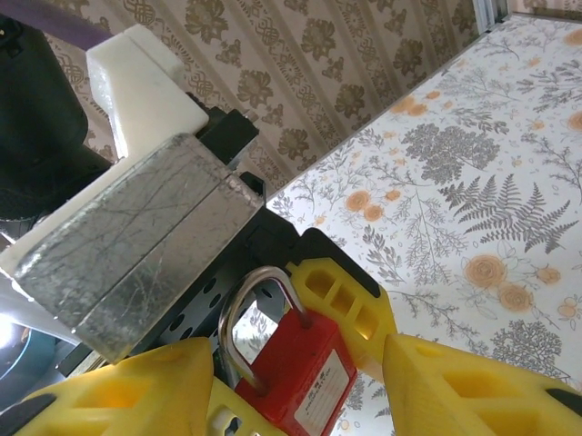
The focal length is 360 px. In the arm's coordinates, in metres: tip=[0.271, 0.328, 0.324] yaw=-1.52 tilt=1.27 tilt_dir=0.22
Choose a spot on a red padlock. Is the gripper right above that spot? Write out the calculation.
Red padlock: at (305, 382)
Going straight down, the gripper lands at: (298, 352)
Error right in the picture ≈ -0.011 m
Error up in the picture ≈ 0.002 m
Picture right, in the arm's axes = (cos(yaw), sin(yaw)) = (cos(-1.52), sin(-1.52)) = (0.051, -0.999)
Picture up, in the arm's axes = (-sin(yaw), cos(yaw)) = (0.999, 0.051)
Move = error right × picture right + error up × picture up = -0.011 × (0.051, -0.999) + 0.002 × (0.999, 0.051) = (0.001, 0.011) m
Target = tip + move = (0.271, 0.328) + (0.001, 0.011) = (0.272, 0.339) m
Distance to move = √(0.001² + 0.011²) = 0.011 m
Lined up (within 0.02 m)? 0.011 < 0.02, so yes
